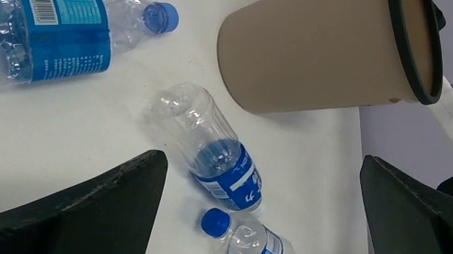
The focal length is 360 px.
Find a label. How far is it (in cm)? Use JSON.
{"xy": [66, 17], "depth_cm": 27.0}
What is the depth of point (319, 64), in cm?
40.7
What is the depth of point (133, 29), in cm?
35.1
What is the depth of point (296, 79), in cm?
43.5
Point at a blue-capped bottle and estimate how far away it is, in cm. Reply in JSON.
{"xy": [185, 109], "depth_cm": 34.7}
